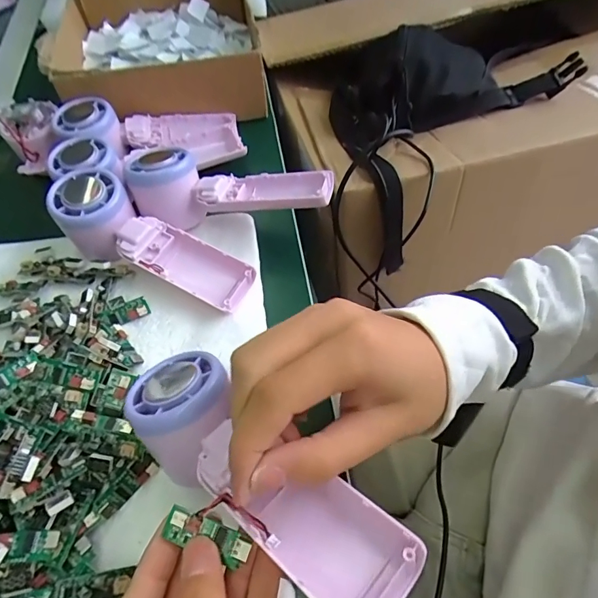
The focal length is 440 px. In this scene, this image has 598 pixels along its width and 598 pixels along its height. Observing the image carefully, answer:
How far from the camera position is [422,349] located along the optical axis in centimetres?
21.0

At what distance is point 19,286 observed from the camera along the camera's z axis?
342mm

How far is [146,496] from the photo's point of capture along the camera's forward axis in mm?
264

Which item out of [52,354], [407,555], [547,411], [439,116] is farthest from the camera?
[439,116]

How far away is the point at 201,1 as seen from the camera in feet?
1.631

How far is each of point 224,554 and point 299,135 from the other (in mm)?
407

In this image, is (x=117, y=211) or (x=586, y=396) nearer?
(x=117, y=211)

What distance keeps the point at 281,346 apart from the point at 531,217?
440mm

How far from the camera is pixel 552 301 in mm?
275

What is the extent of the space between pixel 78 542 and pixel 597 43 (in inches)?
28.31

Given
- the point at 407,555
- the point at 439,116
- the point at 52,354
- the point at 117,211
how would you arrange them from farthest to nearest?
the point at 439,116
the point at 117,211
the point at 52,354
the point at 407,555

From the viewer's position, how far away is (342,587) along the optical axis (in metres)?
0.168

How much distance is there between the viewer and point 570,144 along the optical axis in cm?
42.8

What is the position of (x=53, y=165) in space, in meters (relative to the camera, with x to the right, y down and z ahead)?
(-0.203, -0.110, 0.364)

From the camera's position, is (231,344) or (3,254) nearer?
(231,344)

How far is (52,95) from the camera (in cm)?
41.9

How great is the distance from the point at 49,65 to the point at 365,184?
12.30 inches

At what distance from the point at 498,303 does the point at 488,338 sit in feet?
0.126

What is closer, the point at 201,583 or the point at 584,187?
the point at 201,583

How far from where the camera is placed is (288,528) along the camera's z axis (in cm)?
19.1

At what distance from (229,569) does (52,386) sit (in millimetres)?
159

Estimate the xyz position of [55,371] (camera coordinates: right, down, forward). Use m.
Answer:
(-0.151, 0.045, 0.274)

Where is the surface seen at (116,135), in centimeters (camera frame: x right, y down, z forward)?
(-16.8, -15.1, 40.7)
